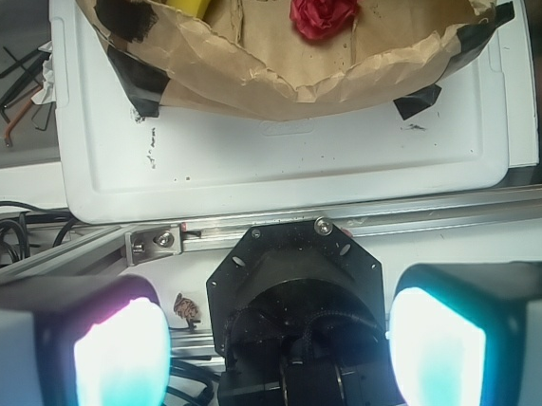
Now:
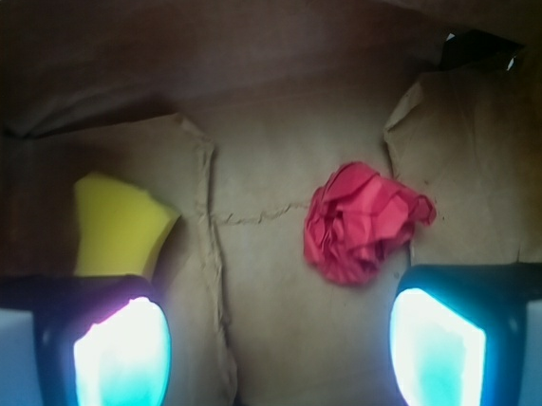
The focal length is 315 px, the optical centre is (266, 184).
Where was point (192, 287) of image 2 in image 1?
[222, 30]
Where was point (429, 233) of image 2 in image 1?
[368, 22]
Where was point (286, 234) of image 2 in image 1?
[281, 10]
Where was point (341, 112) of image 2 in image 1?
out of view
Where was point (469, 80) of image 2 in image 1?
out of view
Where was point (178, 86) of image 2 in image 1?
out of view
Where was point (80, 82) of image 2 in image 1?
out of view
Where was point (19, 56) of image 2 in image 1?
out of view
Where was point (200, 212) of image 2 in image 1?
out of view
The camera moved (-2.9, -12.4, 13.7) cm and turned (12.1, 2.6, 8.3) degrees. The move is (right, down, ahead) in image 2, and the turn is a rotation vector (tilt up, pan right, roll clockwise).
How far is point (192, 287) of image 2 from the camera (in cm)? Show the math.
Same point in image 1: (222, 30)
Lens distortion: small
With the camera's turn undone = (222, 30) rotated by (-12.1, -2.6, -8.3) degrees = (195, 113)
Parallax in y = 113 − 287 = -174 px
Pixels from centre = 113 − 184 = -71 px
Depth = (focal length × move down − pixels from centre × move ahead) ÷ parallax = (315 × (-12.4) − (-71) × 13.7) ÷ (-174) = (-3906 − (-972.7)) ÷ (-174) = -2933.3 ÷ (-174) = 16.9 cm
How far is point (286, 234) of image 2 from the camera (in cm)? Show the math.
Same point in image 1: (281, 10)
Lens distortion: small
With the camera's turn undone = (281, 10) rotated by (-12.1, -2.6, -8.3) degrees = (247, 89)
Parallax in y = 89 − 234 = -145 px
Pixels from centre = 89 − 184 = -95 px
Depth = (focal length × move down − pixels from centre × move ahead) ÷ parallax = (315 × (-12.4) − (-95) × 13.7) ÷ (-145) = (-3906 − (-1301.5)) ÷ (-145) = -2604.5 ÷ (-145) = 18.0 cm
